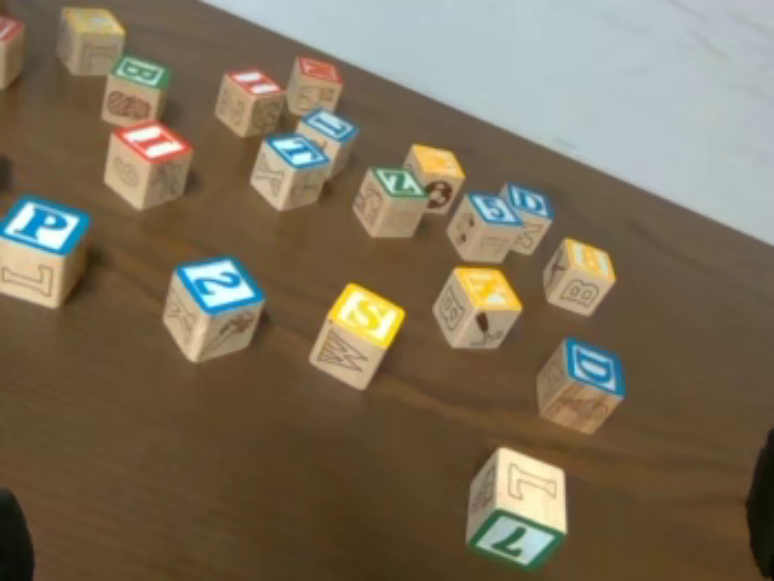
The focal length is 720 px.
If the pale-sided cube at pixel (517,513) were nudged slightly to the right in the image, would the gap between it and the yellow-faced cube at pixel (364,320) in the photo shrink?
no
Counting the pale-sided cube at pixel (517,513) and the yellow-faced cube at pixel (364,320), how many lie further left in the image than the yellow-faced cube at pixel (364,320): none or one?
none
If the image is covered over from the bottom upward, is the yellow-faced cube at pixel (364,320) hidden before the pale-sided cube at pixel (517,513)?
no
